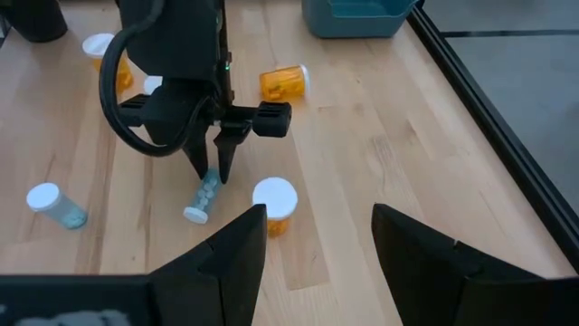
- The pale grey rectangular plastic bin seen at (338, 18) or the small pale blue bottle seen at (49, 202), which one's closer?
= small pale blue bottle
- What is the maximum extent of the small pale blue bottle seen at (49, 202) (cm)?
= 6.2
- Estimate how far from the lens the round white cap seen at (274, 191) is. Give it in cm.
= 29.3
